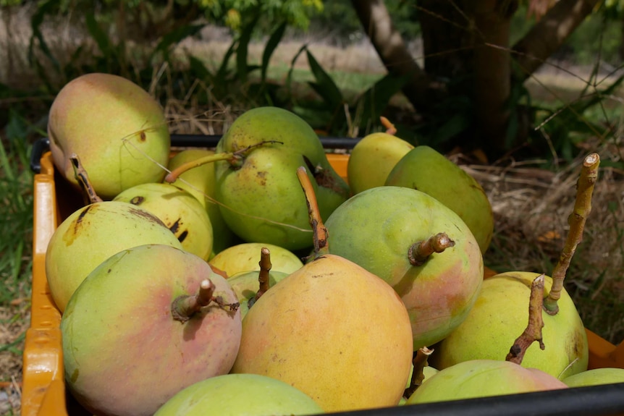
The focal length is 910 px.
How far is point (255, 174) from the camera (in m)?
0.69
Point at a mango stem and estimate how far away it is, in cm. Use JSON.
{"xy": [574, 228], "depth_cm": 51.6}
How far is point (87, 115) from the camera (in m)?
0.73
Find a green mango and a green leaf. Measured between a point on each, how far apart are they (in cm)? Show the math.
Green mango: pixel (390, 247), depth ≈ 54.7 cm
Green leaf: pixel (324, 84), depth ≈ 153.5 cm
Offset across the image ≈ 23.5 cm
Depth offset = 153.5 - 54.7 = 98.8 cm
Total distance = √(offset across the image² + depth offset²) = √(23.5² + 98.8²) = 101.6 cm
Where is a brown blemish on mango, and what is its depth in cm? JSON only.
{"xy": [76, 226], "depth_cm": 59.5}
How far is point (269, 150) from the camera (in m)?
0.70
